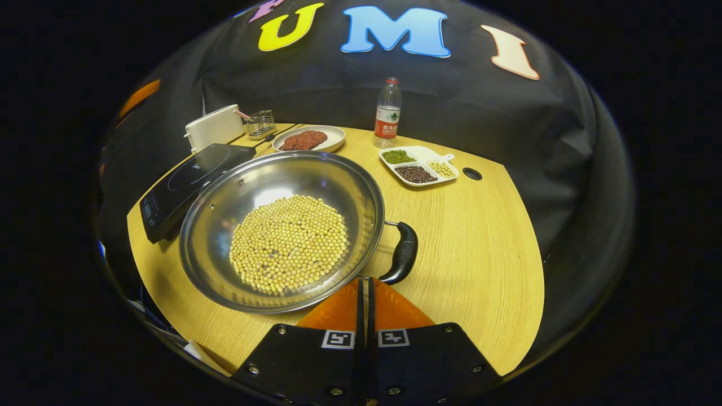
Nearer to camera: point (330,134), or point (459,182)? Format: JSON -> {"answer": "point (459,182)"}
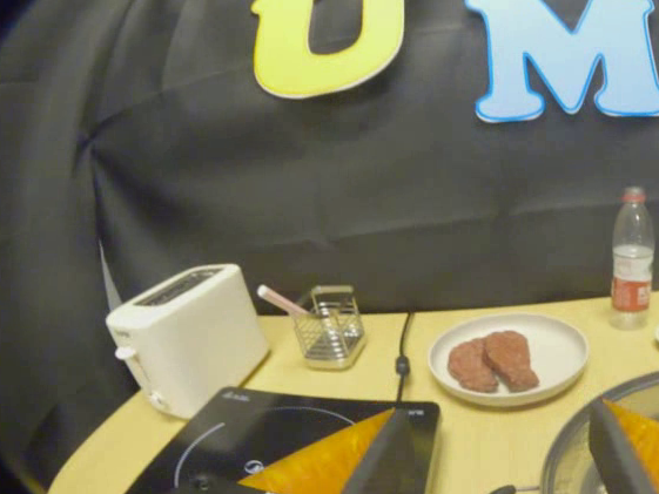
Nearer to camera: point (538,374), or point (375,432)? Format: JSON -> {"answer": "point (375,432)"}
